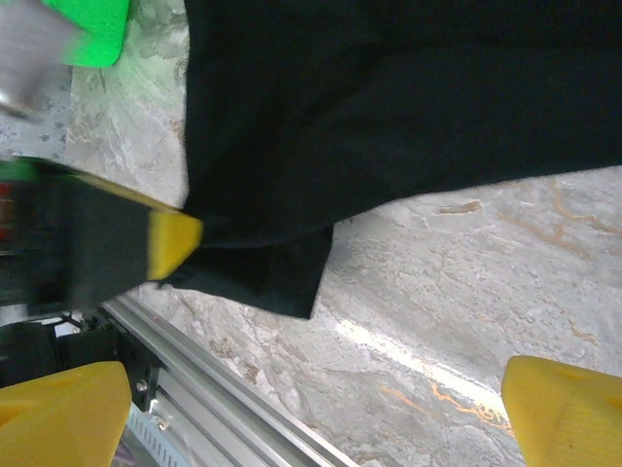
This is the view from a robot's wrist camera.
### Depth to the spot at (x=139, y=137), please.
approx. 46.4 centimeters

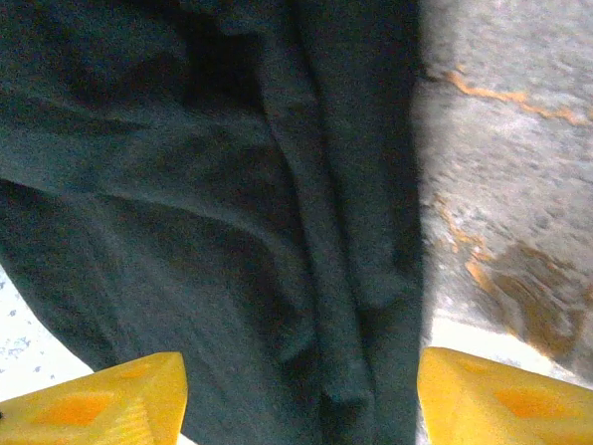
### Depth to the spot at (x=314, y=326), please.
approx. 12.1 centimeters

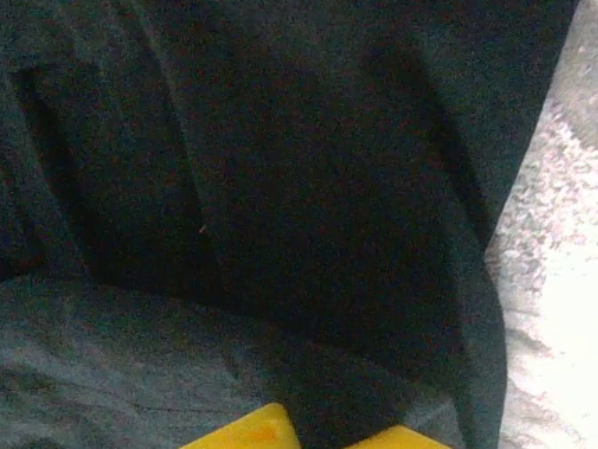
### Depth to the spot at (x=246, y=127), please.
approx. 15.0 centimeters

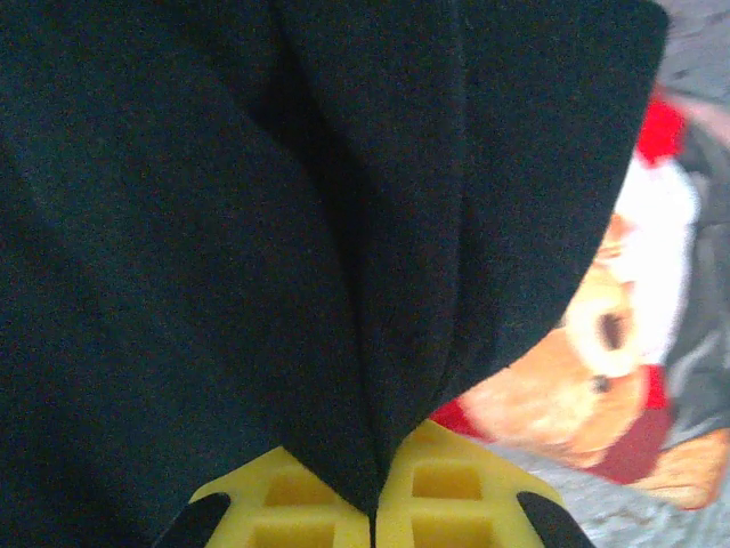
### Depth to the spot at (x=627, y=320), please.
approx. 20.6 centimeters

